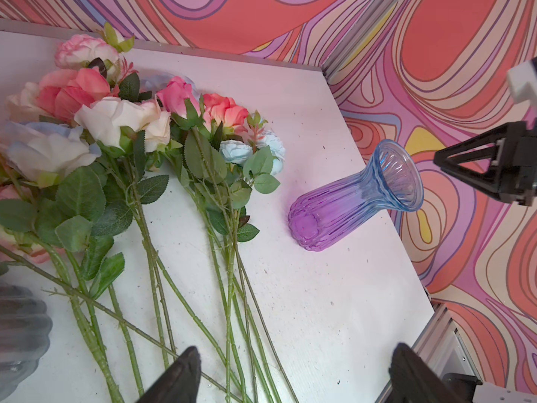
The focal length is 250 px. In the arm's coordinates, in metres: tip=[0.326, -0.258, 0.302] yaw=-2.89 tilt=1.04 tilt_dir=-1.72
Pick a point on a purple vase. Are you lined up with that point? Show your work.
Purple vase: at (333, 208)
Where the gripper would land, going straight down: (159, 354)
Offset right in the image ≈ 0.195 m
Offset up in the image ≈ 0.193 m
Image right, in the arm's axes = (cos(yaw), sin(yaw)) = (cos(-2.89), sin(-2.89)) = (-0.969, -0.249)
Image up, in the arm's axes = (-sin(yaw), cos(yaw)) = (0.249, -0.969)
Move = offset right · image right + offset up · image up = 0.195 · (-0.969, -0.249) + 0.193 · (0.249, -0.969) = (-0.141, -0.236) m
New position = tip + move = (0.326, -0.258) + (-0.141, -0.236) = (0.185, -0.494) m
Length of the move = √((-0.141)² + (-0.236)²) = 0.275 m
Lined up (within 0.02 m)? 0.275 ≥ 0.02, so no
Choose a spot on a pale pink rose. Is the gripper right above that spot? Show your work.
Pale pink rose: at (70, 89)
Where the gripper would land, going straight down: (159, 354)
Offset right in the image ≈ -0.153 m
Offset up in the image ≈ 0.246 m
Image right, in the arm's axes = (cos(yaw), sin(yaw)) = (cos(-2.89), sin(-2.89)) = (-0.969, -0.249)
Image up, in the arm's axes = (-sin(yaw), cos(yaw)) = (0.249, -0.969)
Move = offset right · image right + offset up · image up = -0.153 · (-0.969, -0.249) + 0.246 · (0.249, -0.969) = (0.210, -0.200) m
New position = tip + move = (0.326, -0.258) + (0.210, -0.200) = (0.536, -0.458) m
Length of the move = √(0.210² + (-0.200)²) = 0.290 m
Lined up (within 0.02 m)? 0.290 ≥ 0.02, so no
